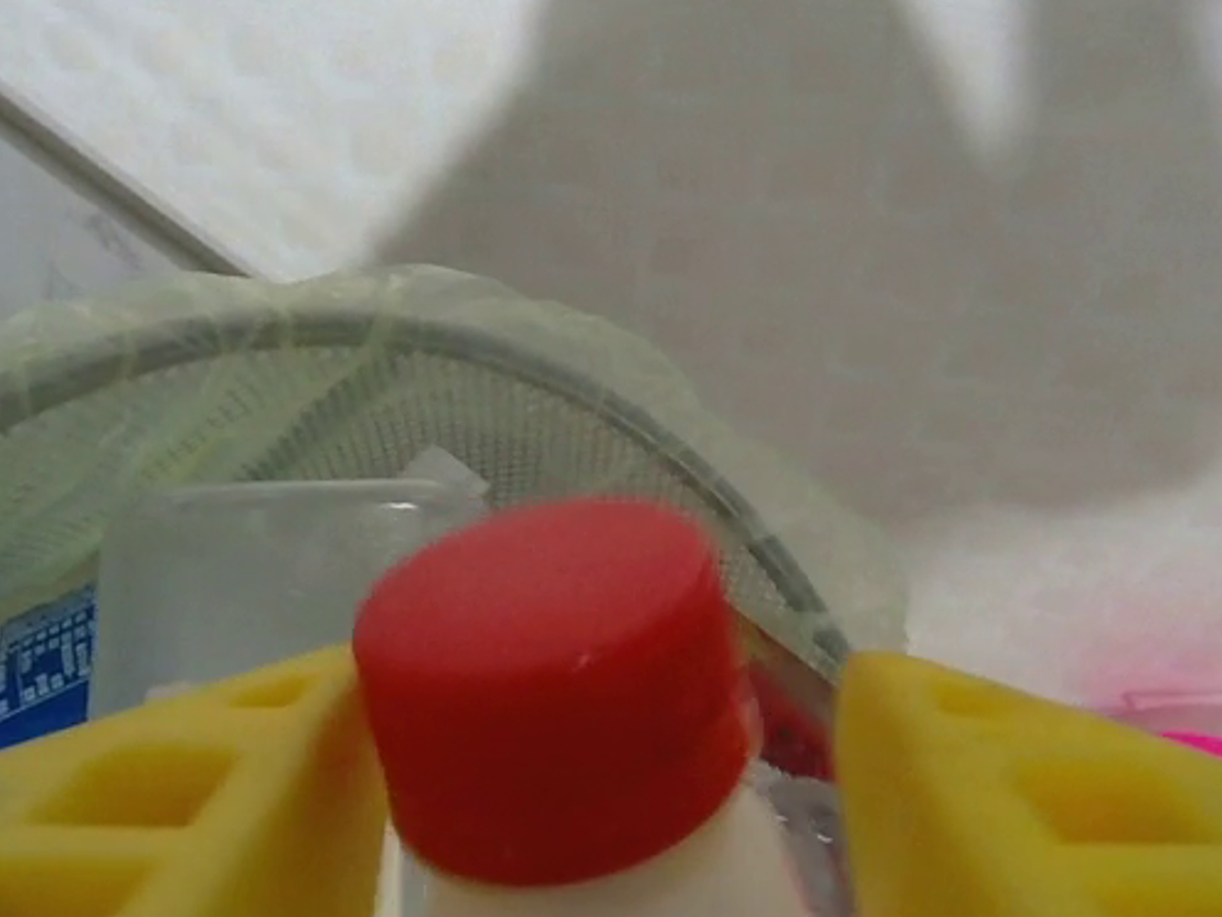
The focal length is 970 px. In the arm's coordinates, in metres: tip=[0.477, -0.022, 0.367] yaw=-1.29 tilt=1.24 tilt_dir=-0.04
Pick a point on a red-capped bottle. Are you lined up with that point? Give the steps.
Red-capped bottle: at (535, 674)
Where the gripper would land, going straight down: (617, 698)
Error right in the picture ≈ -0.017 m
Error up in the picture ≈ -0.004 m
Picture right, in the arm's axes = (cos(yaw), sin(yaw)) = (cos(-1.29), sin(-1.29)) = (0.277, -0.961)
Picture up, in the arm's axes = (-sin(yaw), cos(yaw)) = (0.961, 0.277)
Move = error right × picture right + error up × picture up = -0.017 × (0.277, -0.961) + (-0.004) × (0.961, 0.277) = (-0.009, 0.015) m
New position = tip + move = (0.477, -0.022) + (-0.009, 0.015) = (0.468, -0.007) m
Length of the move = √((-0.009)² + 0.015²) = 0.017 m
Lined up (within 0.02 m)? 0.017 < 0.02, so yes
